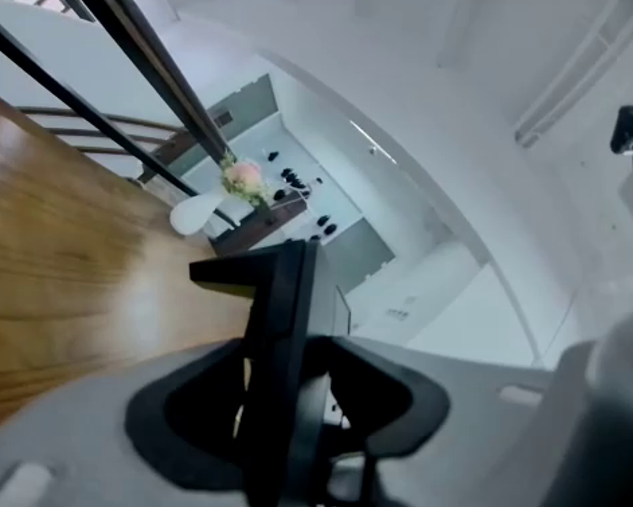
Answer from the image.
Which sits closer to the camera, the spot at pixel 411,164 or the telephone located at 281,301, in this frame?
I'd say the telephone located at 281,301.
Quick one: depth of the spot at pixel 402,194?
Estimated at 347 centimeters.
distance from camera to the spot at pixel 430,162?
Approximately 157 centimeters.
How much distance separates the camera from the spot at pixel 398,322?
It's about 192 centimeters away.
Where along the depth axis is the spot at pixel 358,179, counting from the camera?
Roughly 378 centimeters from the viewpoint.
Is the spot at pixel 192,332 nearer the camera than the spot at pixel 410,135, or is it the reverse?
The spot at pixel 192,332.
How far is the spot at pixel 410,135 located from the telephone located at 281,301?
About 200 centimeters.
